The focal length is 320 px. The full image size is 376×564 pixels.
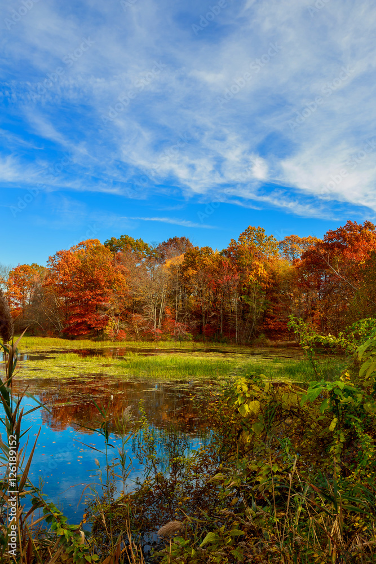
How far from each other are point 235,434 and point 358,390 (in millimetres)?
1325

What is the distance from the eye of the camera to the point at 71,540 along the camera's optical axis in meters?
1.59

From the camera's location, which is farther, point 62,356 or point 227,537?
point 62,356

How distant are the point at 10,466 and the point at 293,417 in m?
2.52

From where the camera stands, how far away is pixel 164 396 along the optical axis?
719 cm

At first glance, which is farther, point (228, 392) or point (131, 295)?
point (131, 295)

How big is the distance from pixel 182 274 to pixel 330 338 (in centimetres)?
2396

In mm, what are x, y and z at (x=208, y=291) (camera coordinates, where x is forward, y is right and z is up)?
(24375, 1563, -760)

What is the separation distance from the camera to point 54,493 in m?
3.38

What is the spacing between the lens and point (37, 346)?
19188 mm

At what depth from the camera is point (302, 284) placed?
1800cm

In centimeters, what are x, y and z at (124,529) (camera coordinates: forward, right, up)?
(254, -51, -199)

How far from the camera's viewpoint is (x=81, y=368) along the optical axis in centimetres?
1146

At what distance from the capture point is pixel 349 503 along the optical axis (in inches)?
69.3

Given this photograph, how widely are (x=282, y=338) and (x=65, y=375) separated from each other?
606 inches

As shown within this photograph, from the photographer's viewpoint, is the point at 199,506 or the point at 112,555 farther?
the point at 199,506

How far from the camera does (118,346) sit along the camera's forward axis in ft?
69.3

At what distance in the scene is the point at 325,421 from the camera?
2738mm

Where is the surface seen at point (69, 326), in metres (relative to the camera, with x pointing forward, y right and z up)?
(26.25, -9.82, -3.72)

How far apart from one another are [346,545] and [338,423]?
0.93m

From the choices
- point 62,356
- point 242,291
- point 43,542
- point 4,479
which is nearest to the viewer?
point 4,479

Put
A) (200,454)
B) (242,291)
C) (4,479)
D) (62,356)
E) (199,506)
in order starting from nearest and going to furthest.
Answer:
(4,479) → (199,506) → (200,454) → (62,356) → (242,291)

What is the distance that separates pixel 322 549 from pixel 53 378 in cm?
947
